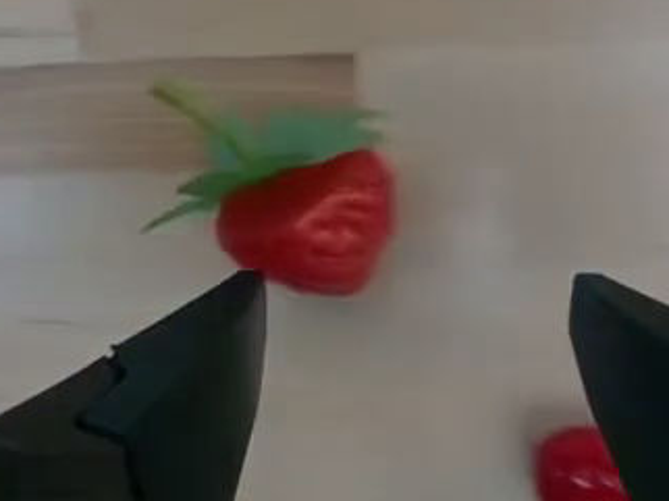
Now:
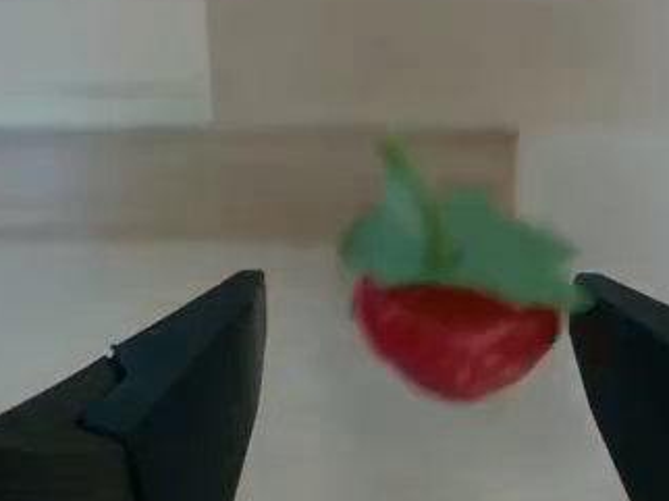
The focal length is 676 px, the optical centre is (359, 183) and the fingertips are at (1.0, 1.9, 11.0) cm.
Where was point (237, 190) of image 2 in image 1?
[108, 122]
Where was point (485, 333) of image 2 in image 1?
[314, 209]
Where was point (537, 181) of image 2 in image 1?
[380, 97]
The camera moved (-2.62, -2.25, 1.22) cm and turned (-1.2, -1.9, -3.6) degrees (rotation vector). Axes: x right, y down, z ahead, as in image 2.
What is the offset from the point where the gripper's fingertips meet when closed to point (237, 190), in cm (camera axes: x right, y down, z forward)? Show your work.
Match in image 1: (108, 122)
Lens distortion: small
With the camera's turn undone = (108, 122) rotated by (1.2, 1.9, 3.6) degrees = (137, 94)
Shift in x = 137 - 237 = -100 px
Pixels from centre = 137 - 359 = -222 px
Depth = (focal length * move right - pixels from centre * move ahead) / shift = (676 * (-2.62) - (-222) * 1.22) / (-100) = (-1771.12 - (-270.84)) / (-100) = -1500.28 / (-100) = 15.0 cm
Right of the camera = (x - centre x) * depth / focal length = (237 - 359) * 15.0 / 676 = -2.7 cm
Down from the camera = (y - centre y) * depth / focal length = (190 - 183) * 15.0 / 676 = 0.2 cm
From the fingertips = (right, down, depth) - fingertips = (-2.7, 0.2, 15.0) - (1.0, 1.9, 11.0) = (-3.7, -1.7, 4.0) cm
If I closed now, would that point be between the fingertips? no
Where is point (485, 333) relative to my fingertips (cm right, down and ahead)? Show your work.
Match in image 1: (314, 209)
Lens distortion: small
With the camera's turn undone = (314, 209) rotated by (1.2, 1.9, 3.6) degrees = (335, 193)
Shift in x = 335 - 485 = -150 px
Pixels from centre = 335 - 359 = -24 px
Depth = (focal length * move right - pixels from centre * move ahead) / shift = (676 * (-2.62) - (-24) * 1.22) / (-150) = (-1771.12 - (-29.28)) / (-150) = -1741.84 / (-150) = 11.6 cm
Right of the camera = (x - centre x) * depth / focal length = (485 - 359) * 11.6 / 676 = 2.2 cm
Down from the camera = (y - centre y) * depth / focal length = (333 - 183) * 11.6 / 676 = 2.6 cm
From the fingertips = (right, down, depth) - fingertips = (2.2, 2.6, 11.6) - (1.0, 1.9, 11.0) = (1.2, 0.7, 0.6) cm
If I closed now, would that point be between the fingertips? yes
